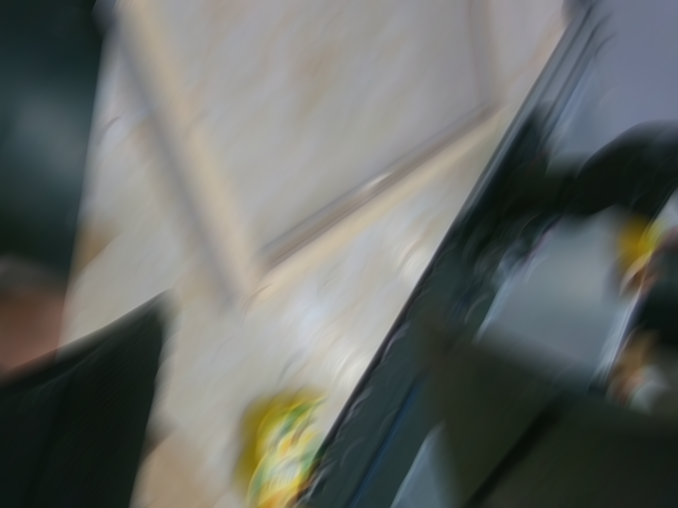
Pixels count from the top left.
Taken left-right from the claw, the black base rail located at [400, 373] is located 9.5 centimetres to the right.
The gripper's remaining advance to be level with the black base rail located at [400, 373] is 10.1 centimetres.
